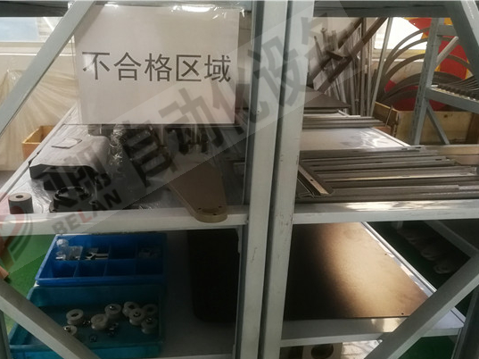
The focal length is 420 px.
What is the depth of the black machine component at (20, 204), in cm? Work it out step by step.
Edges: (8, 203), (32, 203)
Actual size ≈ 5.3 cm
Size in the image = 32 − 8 = 24 px
Distance from the camera = focal length × actual size / size in the image = 420 × 5.3 / 24 = 92.8 cm
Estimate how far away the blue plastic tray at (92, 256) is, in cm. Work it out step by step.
Edges: (43, 261), (165, 257)
Actual size ≈ 40.7 cm
Size in the image = √((165 − 43)² + (261 − 257)²) = 122 px
Distance from the camera = focal length × actual size / size in the image = 420 × 40.7 / 122 = 140.1 cm
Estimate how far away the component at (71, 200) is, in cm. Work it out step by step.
Edges: (52, 199), (91, 197)
Actual size ≈ 8.9 cm
Size in the image = √((91 − 52)² + (199 − 197)²) = 39 px
Distance from the camera = focal length × actual size / size in the image = 420 × 8.9 / 39 = 95.8 cm
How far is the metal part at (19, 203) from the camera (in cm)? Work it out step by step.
Edges: (8, 203), (32, 203)
Actual size ≈ 5.3 cm
Size in the image = 32 − 8 = 24 px
Distance from the camera = focal length × actual size / size in the image = 420 × 5.3 / 24 = 92.8 cm
